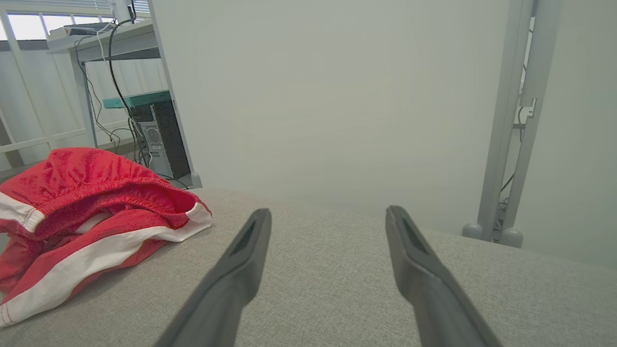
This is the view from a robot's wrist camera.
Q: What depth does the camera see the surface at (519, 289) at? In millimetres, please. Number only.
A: 250
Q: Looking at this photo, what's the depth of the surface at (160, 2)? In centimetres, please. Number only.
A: 83.5
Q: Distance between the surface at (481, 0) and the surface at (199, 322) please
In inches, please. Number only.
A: 23.7
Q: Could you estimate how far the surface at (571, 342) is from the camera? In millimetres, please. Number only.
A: 193
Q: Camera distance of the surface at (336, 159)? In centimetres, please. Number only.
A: 70.7
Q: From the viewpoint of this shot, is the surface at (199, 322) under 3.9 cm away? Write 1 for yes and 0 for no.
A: 0
